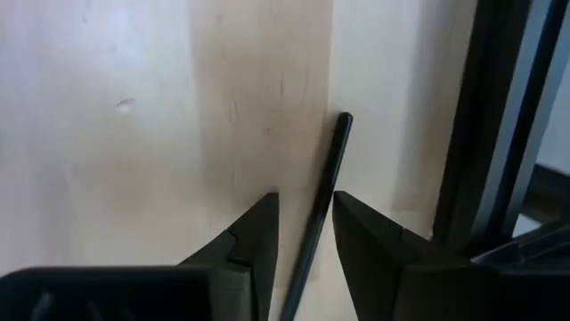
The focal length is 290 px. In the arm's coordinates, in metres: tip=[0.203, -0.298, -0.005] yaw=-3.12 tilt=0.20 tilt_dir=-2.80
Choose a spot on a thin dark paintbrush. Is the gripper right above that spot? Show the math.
Thin dark paintbrush: pixel (329, 174)
Spot straight below the gripper: (311, 209)
Error right in the image ~ 0.005 m
Error up in the image ~ 0.015 m
Image right, in the arm's axes = (cos(yaw), sin(yaw)) = (cos(-3.12), sin(-3.12)) = (-1.000, -0.022)
Image up, in the arm's axes = (-sin(yaw), cos(yaw)) = (0.022, -1.000)
Move = error right * image right + error up * image up = 0.005 * (-1.000, -0.022) + 0.015 * (0.022, -1.000) = (-0.005, -0.015) m
Target = tip + move = (0.203, -0.298) + (-0.005, -0.015) = (0.198, -0.313) m
Length of the move = sqrt((-0.005)**2 + (-0.015)**2) = 0.016 m
Lined up (within 0.02 m)? 0.016 < 0.02, so yes
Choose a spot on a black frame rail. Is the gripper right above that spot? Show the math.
Black frame rail: pixel (485, 134)
Spot straight below the gripper: (311, 209)
Error right in the image ~ 0.060 m
Error up in the image ~ 0.029 m
Image right, in the arm's axes = (cos(yaw), sin(yaw)) = (cos(-3.12), sin(-3.12)) = (-1.000, -0.022)
Image up, in the arm's axes = (-sin(yaw), cos(yaw)) = (0.022, -1.000)
Move = error right * image right + error up * image up = 0.060 * (-1.000, -0.022) + 0.029 * (0.022, -1.000) = (-0.059, -0.030) m
Target = tip + move = (0.203, -0.298) + (-0.059, -0.030) = (0.144, -0.328) m
Length of the move = sqrt((-0.059)**2 + (-0.030)**2) = 0.066 m
Lined up (within 0.02 m)? 0.066 >= 0.02, so no
